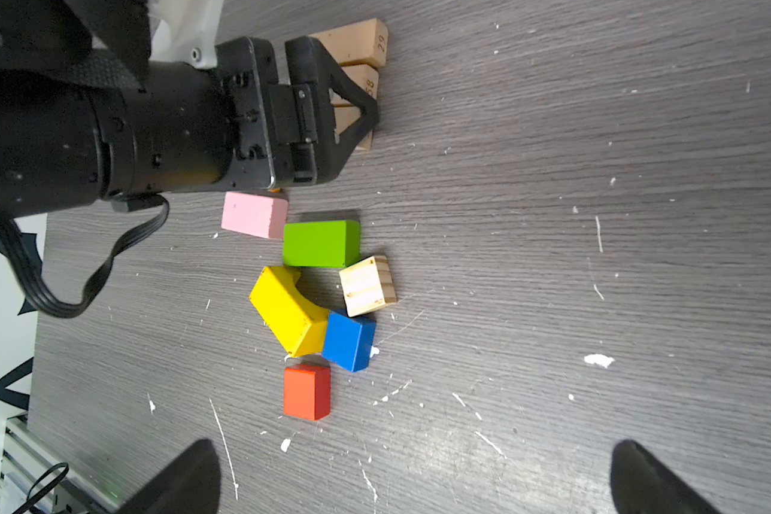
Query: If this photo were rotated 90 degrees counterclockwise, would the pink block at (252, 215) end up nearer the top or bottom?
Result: bottom
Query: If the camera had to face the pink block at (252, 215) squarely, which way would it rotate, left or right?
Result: left
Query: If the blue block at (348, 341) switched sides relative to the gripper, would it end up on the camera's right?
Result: yes
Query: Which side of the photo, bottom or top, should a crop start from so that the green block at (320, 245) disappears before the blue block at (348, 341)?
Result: top
